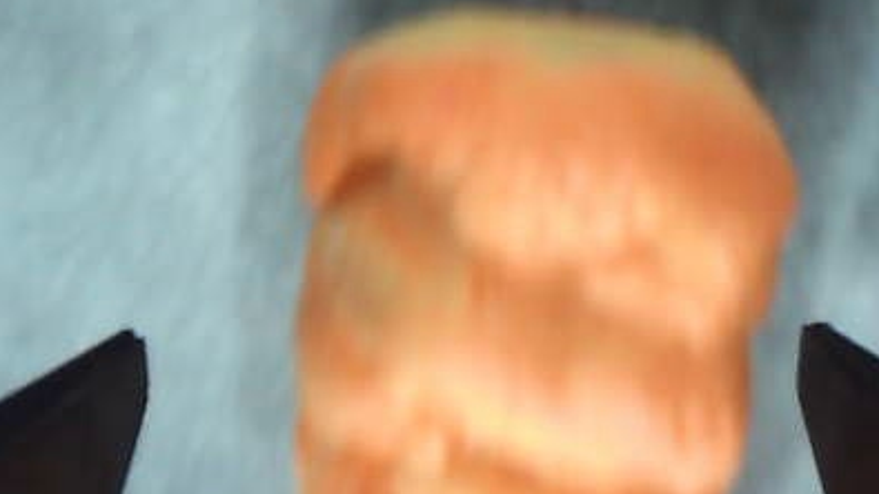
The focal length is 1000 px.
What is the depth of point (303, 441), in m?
0.12
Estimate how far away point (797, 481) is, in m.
0.15
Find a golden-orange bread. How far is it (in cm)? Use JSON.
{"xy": [555, 199], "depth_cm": 10.2}
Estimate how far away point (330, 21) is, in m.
0.14
